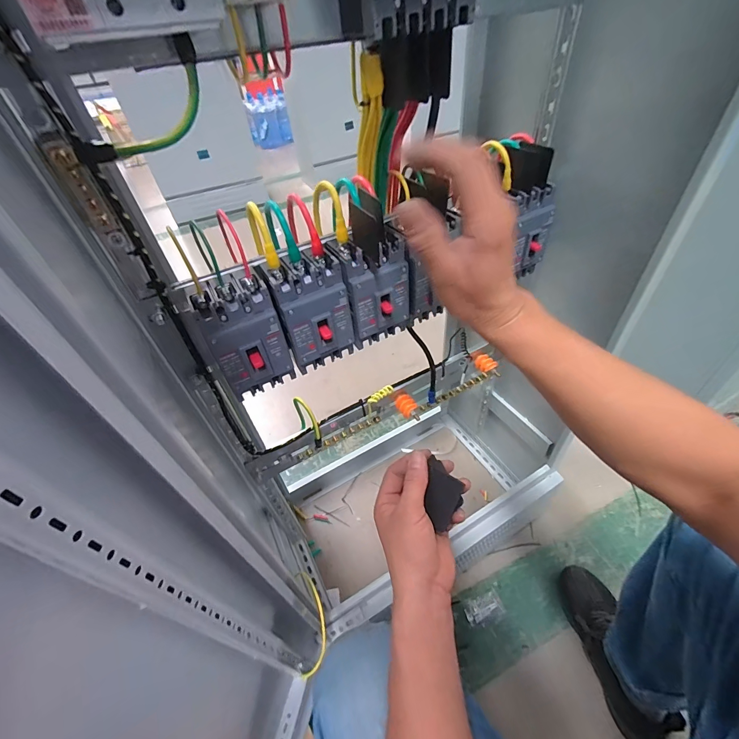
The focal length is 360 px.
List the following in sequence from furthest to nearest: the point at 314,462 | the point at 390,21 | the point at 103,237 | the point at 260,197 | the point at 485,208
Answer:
the point at 260,197, the point at 314,462, the point at 103,237, the point at 390,21, the point at 485,208

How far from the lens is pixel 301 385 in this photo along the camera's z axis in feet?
3.953

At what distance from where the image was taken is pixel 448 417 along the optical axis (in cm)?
113.4

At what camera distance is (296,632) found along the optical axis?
51.6 centimetres

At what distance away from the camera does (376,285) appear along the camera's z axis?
0.410 metres

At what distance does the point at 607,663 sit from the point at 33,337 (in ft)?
3.014

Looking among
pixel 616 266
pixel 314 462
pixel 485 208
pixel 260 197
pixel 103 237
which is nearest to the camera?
pixel 485 208

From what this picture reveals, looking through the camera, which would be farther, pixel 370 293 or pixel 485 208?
pixel 370 293

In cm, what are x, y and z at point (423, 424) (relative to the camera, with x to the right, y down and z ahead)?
(16.7, 17.0, 109.3)

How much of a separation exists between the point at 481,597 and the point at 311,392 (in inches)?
29.72

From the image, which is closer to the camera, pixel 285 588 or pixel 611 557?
pixel 285 588

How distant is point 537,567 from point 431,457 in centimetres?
65.0

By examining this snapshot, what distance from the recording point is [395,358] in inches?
53.62

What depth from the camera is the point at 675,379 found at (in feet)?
3.252

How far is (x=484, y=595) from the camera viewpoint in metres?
0.793

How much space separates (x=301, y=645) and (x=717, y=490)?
55.5cm

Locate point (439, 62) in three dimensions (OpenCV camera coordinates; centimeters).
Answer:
(6.4, -27.9, 32.3)

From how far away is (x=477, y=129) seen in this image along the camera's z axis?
0.611 meters

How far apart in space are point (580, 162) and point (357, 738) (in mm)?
729

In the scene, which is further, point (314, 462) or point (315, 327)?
point (314, 462)

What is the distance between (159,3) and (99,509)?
29.9 cm

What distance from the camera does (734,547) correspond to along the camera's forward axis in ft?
0.906

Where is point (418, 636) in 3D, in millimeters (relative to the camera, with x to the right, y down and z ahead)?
(43, 232, 309)
